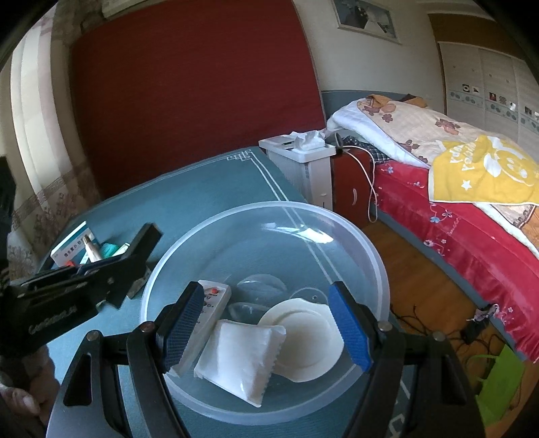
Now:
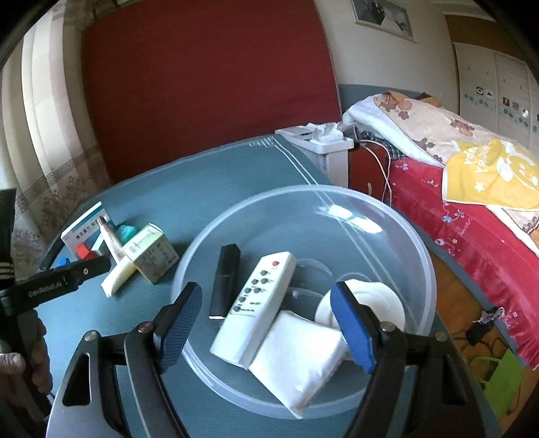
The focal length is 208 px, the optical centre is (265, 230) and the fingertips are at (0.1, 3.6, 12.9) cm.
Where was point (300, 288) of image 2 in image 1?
[254, 303]
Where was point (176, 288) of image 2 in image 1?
[144, 305]
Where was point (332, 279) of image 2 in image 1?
[287, 294]
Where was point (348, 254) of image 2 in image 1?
[307, 269]
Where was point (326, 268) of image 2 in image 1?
[282, 284]
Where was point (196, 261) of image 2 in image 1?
[161, 278]
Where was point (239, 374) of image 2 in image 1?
[196, 382]
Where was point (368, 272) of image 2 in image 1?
[324, 287]
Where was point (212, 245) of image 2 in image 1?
[178, 262]
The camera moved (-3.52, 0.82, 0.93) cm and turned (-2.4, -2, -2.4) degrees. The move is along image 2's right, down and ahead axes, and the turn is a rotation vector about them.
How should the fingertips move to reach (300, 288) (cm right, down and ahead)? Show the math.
Same point in image 1: (254, 303)
Lens distortion: small
Corrected for the turn = (254, 303) rotated by (2.4, 2, 2.4) degrees = (259, 293)
Shift in x = 259 − 300 = -41 px
Pixels from centre = 259 − 265 = -6 px
Depth = (focal length × move right − pixels from centre × move ahead) ÷ shift = (208 × (-3.52) − (-6) × 0.93) ÷ (-41) = (-732.16 − (-5.58)) ÷ (-41) = -726.58 ÷ (-41) = 17.7 cm
Right of the camera ≈ 3.1 cm
Down from the camera ≈ 5.1 cm
Offset = (right, down, depth) − fingertips = (3.1, 5.1, 17.7) − (0.1, 3.6, 12.9) = (3.0, 1.5, 4.8) cm
Would closing now pinch that exact spot? no
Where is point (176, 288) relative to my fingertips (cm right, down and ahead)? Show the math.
Same point in image 1: (144, 305)
Lens distortion: too large to triangulate
Depth by eye ≈ 16.2 cm
Right of the camera ≈ -7.6 cm
Down from the camera ≈ 5.0 cm
Offset = (right, down, depth) − fingertips = (-7.6, 5.0, 16.2) − (0.1, 3.6, 12.9) = (-7.7, 1.4, 3.3) cm
Would closing now pinch that exact spot? no
